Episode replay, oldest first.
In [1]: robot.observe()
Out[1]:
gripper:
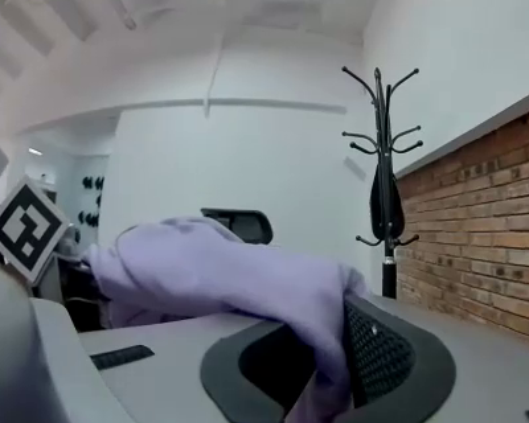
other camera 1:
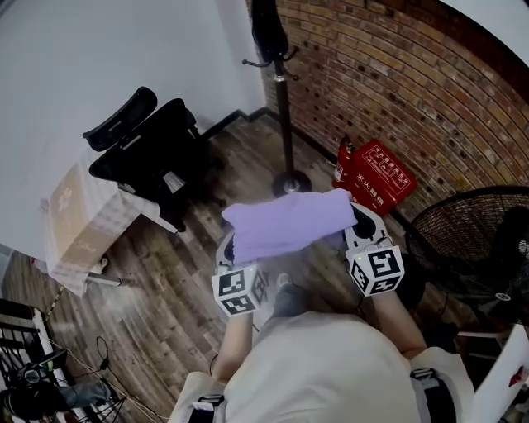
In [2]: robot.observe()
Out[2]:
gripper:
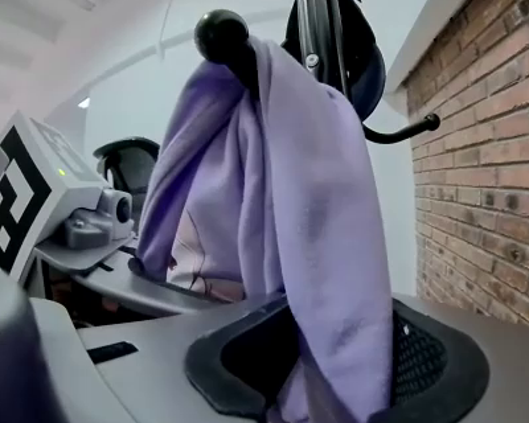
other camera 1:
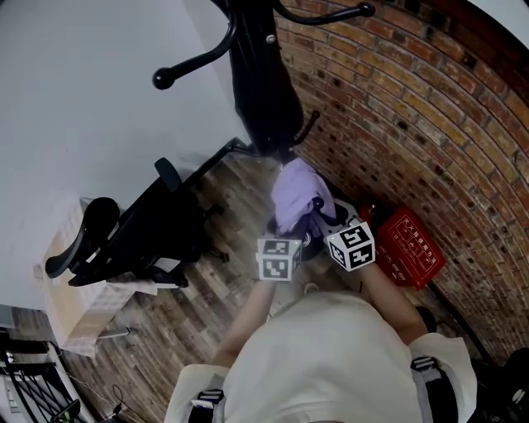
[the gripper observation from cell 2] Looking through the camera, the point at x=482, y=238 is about 0.3 meters away.
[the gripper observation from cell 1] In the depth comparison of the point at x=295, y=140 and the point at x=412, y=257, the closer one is the point at x=412, y=257.
